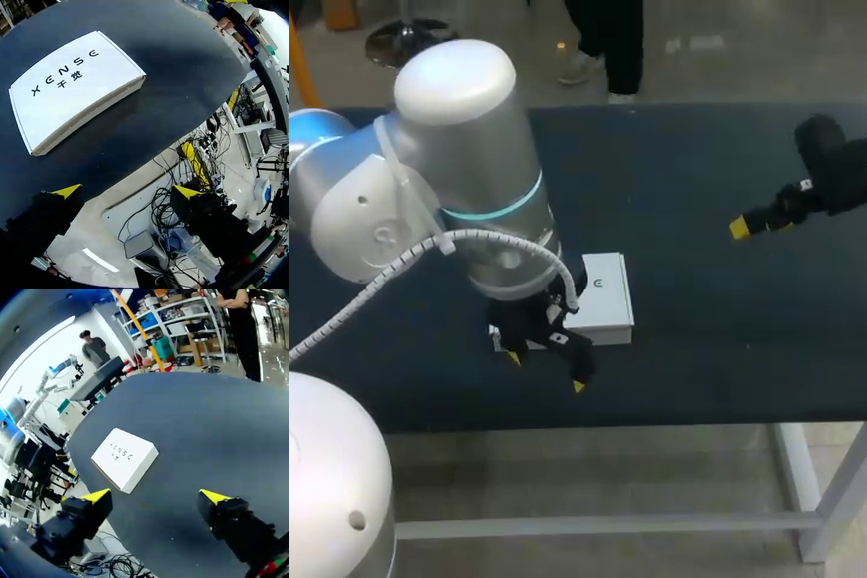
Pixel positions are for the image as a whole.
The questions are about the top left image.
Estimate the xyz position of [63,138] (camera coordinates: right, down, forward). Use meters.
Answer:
(-0.119, -0.009, 0.161)

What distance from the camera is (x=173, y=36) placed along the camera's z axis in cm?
23.7

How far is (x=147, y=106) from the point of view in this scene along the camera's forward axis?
0.20m

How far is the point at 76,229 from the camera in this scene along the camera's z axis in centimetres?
76.8

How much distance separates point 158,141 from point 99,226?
0.97m

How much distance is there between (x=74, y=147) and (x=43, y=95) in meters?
0.09

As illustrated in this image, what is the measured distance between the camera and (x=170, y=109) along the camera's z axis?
21.4 centimetres

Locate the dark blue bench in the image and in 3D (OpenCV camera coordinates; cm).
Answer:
(174,77), at (6.4, -12.9, 22.2)

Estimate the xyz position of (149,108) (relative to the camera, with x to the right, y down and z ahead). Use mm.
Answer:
(9, -59, 204)

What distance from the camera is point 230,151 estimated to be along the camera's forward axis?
48.81 inches

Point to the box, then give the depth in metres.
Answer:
(75,82), 0.140 metres

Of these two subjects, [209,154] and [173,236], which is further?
[209,154]

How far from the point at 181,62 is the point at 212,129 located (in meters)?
1.11

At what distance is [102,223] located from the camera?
82.1cm

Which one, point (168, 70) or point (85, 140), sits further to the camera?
point (168, 70)

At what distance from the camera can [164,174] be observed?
0.92 meters

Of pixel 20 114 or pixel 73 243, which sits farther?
pixel 73 243

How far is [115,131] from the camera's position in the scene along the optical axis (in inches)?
7.41

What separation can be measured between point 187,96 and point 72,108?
0.666 feet
